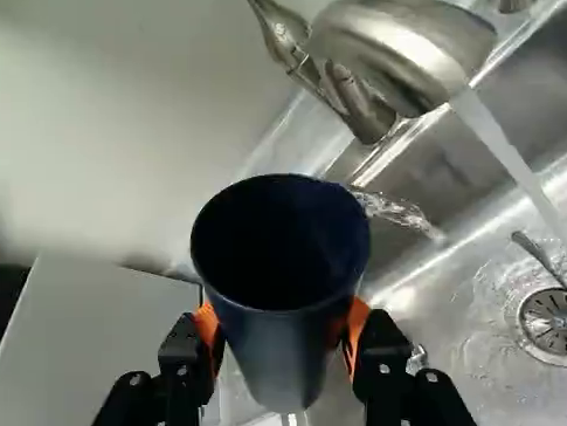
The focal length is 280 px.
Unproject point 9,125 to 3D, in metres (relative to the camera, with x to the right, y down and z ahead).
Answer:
(-0.386, -0.122, 0.400)

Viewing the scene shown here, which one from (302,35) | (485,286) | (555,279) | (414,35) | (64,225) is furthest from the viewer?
(64,225)

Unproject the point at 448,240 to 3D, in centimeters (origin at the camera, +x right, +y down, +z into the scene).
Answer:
(27.2, 4.7, 46.3)

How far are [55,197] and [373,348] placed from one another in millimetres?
573

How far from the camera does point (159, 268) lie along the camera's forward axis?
2.120 ft

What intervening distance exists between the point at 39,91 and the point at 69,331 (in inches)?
13.32

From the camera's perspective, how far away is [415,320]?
1.501ft

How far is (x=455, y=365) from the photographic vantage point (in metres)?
0.394

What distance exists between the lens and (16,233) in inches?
20.18

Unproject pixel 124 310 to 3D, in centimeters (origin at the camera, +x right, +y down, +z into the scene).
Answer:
(-28.0, 17.2, 47.0)

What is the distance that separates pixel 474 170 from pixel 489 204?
75mm

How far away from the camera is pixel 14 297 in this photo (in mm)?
408

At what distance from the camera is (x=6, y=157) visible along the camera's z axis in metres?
0.425

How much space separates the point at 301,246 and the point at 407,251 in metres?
0.398

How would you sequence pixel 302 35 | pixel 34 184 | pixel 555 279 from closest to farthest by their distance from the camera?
pixel 302 35
pixel 555 279
pixel 34 184

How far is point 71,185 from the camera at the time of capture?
47.4cm

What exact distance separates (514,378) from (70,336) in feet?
2.065

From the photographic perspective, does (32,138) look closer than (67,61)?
No

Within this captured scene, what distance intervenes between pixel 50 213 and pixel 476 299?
73.0 cm

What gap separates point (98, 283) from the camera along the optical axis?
1.563ft

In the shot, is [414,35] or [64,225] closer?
[414,35]

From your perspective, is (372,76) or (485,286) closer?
(372,76)

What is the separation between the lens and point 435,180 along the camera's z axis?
1.322ft
